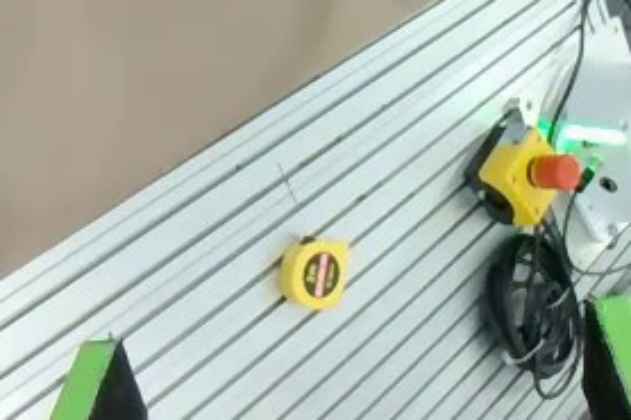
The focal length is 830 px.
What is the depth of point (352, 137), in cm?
74.4
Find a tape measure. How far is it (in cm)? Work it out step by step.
Position in the image: (316, 264)
Endpoints: (309, 306), (318, 241)
Size in the image = √((318 − 309)² + (306 − 241)²) = 66 px
Actual size ≈ 5.6 cm
Depth = focal length × actual size ÷ size in the image = 830 × 5.6 ÷ 66 = 70.4 cm
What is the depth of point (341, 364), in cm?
73.6
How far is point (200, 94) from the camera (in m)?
0.484
